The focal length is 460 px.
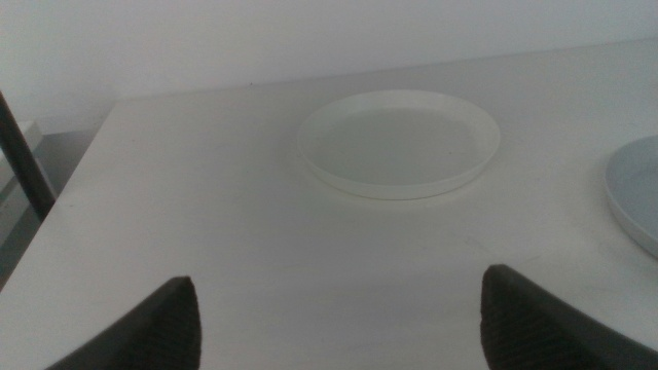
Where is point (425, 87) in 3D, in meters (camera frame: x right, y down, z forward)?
(0.109, -0.120, 0.560)

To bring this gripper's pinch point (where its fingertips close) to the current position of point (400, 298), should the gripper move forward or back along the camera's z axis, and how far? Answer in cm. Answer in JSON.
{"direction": "forward", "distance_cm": 17.7}

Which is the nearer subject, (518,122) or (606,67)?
(518,122)

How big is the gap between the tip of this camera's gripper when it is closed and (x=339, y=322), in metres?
0.175

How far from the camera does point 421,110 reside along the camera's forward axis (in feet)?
1.648

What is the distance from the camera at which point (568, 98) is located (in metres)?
0.506

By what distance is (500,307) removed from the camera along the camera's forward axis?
106mm

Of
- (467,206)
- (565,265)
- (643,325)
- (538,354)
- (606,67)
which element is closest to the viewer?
(538,354)

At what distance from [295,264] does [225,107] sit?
0.300 m

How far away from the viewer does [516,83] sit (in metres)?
0.547

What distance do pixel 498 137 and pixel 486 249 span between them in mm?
139

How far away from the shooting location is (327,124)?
488mm

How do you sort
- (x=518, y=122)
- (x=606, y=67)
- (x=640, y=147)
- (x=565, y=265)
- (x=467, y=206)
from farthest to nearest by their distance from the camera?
1. (x=606, y=67)
2. (x=518, y=122)
3. (x=640, y=147)
4. (x=467, y=206)
5. (x=565, y=265)

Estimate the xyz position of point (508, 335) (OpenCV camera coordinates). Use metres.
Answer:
(0.038, 0.033, 0.103)

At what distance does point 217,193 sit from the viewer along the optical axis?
1.355 feet

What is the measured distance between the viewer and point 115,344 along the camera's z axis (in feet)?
0.273

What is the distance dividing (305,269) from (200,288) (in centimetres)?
7.3

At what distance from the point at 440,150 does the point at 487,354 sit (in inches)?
13.06

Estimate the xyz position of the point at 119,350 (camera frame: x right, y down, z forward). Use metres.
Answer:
(-0.037, 0.028, 0.081)

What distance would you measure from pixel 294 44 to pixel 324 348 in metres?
0.418

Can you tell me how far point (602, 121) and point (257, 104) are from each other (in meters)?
0.373

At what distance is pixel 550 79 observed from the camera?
55.0 centimetres

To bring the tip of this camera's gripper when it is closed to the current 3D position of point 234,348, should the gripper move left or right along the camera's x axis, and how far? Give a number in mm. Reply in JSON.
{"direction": "left", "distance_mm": 62}

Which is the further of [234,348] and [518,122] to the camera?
[518,122]

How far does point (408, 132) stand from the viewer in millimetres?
469

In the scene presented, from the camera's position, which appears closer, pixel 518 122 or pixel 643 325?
pixel 643 325

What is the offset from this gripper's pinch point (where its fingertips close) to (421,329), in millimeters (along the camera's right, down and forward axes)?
(48, 55, 156)
